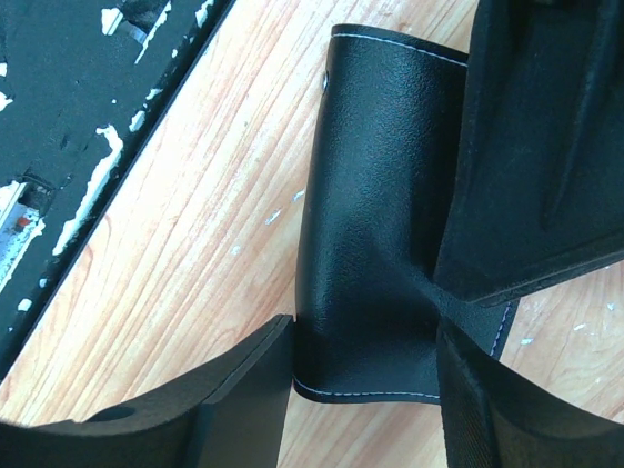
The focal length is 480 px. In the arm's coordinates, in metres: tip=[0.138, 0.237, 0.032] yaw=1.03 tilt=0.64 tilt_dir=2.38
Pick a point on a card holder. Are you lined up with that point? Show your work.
Card holder: pixel (370, 245)
Where the gripper would land if it went straight down: (361, 327)
Gap right in the picture ≈ 0.002 m
Gap up in the picture ≈ 0.027 m
Picture right, in the arm's axes = (cos(yaw), sin(yaw)) = (cos(1.03), sin(1.03)) = (0.515, 0.857)
Picture up, in the arm's axes = (-sin(yaw), cos(yaw)) = (-0.857, 0.515)
Move = gap right · picture right + gap up · picture up = 0.002 · (0.515, 0.857) + 0.027 · (-0.857, 0.515) = (-0.022, 0.016) m
New position = tip + move = (0.138, 0.237) + (-0.022, 0.016) = (0.116, 0.253) m
Length of the move = √((-0.022)² + 0.016²) = 0.027 m
Lined up (within 0.02 m)? 0.027 ≥ 0.02, so no
